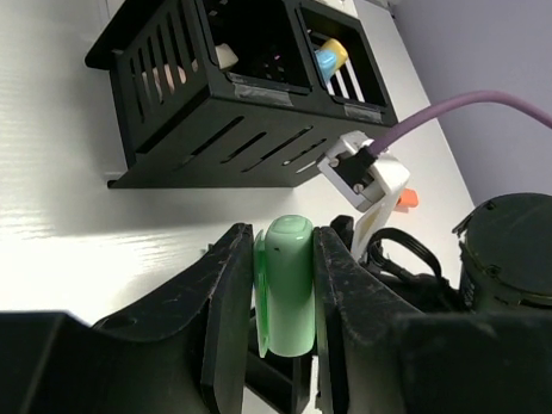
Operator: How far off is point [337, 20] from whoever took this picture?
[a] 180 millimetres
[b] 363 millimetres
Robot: b
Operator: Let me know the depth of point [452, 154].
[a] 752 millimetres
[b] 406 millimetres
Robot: a
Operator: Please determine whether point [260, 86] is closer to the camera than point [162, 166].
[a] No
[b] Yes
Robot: b
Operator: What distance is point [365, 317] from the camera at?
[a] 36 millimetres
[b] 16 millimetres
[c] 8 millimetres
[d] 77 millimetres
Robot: d
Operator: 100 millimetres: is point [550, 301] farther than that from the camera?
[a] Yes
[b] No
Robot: a
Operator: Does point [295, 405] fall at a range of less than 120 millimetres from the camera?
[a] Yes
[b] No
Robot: b
